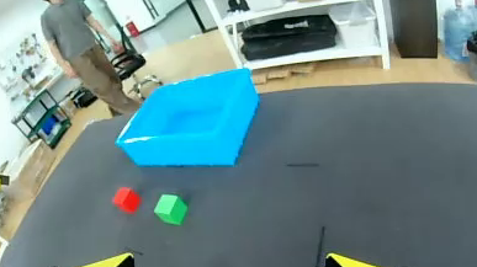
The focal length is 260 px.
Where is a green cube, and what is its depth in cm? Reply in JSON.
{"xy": [171, 208], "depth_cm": 34.5}
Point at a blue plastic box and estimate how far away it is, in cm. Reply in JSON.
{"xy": [194, 122], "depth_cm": 51.4}
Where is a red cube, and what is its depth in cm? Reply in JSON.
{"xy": [127, 201], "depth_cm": 40.4}
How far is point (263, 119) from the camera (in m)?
0.44
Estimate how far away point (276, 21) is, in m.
1.80
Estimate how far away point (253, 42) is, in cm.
178.1
